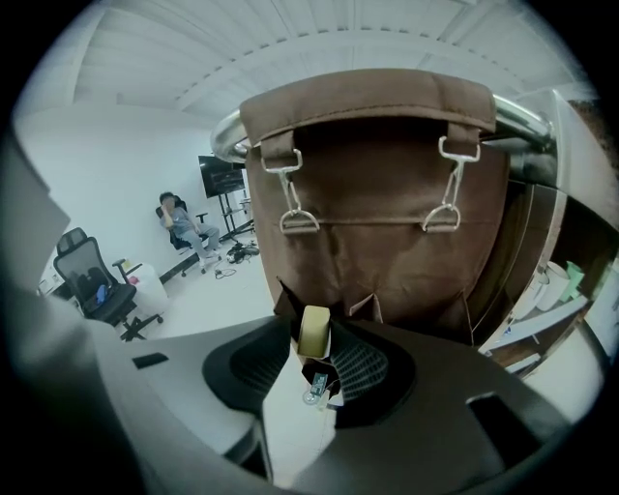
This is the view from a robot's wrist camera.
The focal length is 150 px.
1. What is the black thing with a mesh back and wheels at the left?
An office chair
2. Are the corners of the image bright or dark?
Dark, nearly black
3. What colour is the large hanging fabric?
The large hanging fabric is brown.
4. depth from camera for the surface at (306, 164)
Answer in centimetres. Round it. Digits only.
10
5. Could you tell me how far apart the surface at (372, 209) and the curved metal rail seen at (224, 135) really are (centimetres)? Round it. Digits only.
13
